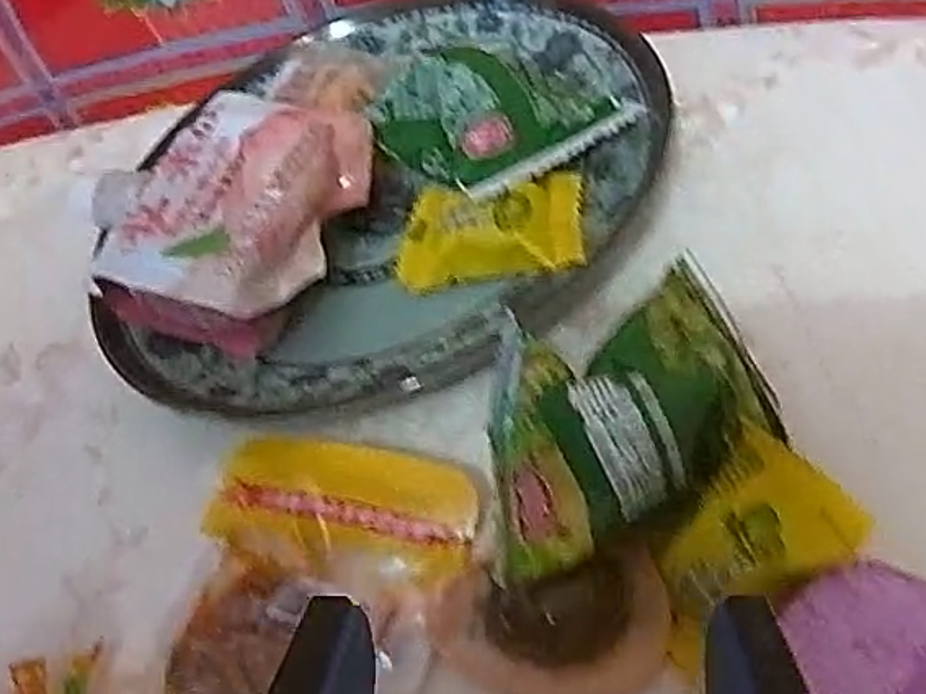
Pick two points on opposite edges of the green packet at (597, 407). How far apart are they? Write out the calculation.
True span ≈ 5.1 cm
Edge pixels: (496, 465), (733, 330)
Span in the image = √((733 - 496)² + (465 - 330)²) = 273 px
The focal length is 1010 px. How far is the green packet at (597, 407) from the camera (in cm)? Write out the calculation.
Distance = focal length · true span / span in the image = 1010 · 5.1 / 273 = 18.9 cm
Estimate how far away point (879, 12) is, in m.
0.302
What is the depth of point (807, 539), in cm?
16.6
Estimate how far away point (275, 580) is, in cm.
20.9
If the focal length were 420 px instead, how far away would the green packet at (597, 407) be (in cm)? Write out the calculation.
Distance = focal length · true span / span in the image = 420 · 5.1 / 273 = 7.8 cm
